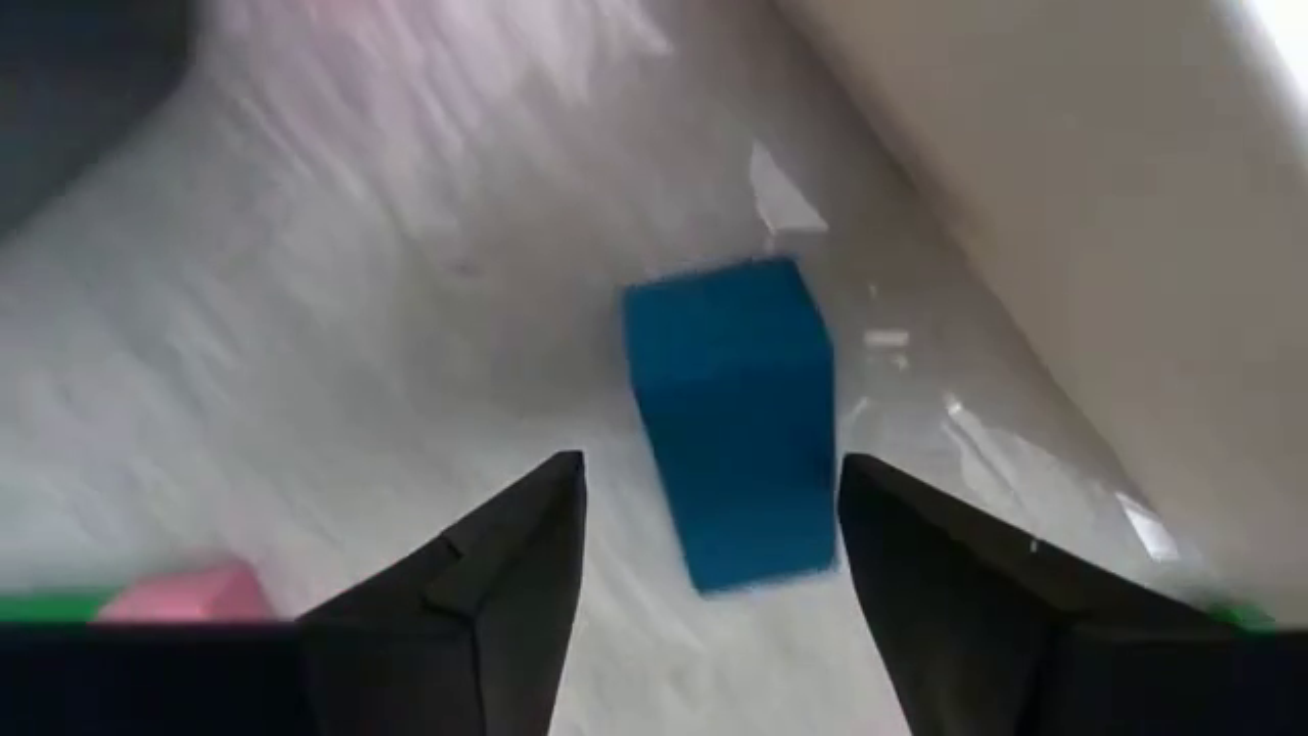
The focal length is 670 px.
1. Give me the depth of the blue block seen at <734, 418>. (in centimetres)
I'd say 10.1 centimetres.
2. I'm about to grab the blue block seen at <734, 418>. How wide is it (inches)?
The blue block seen at <734, 418>: about 1.1 inches.
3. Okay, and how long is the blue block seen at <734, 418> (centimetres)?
My estimate is 5.6 centimetres.
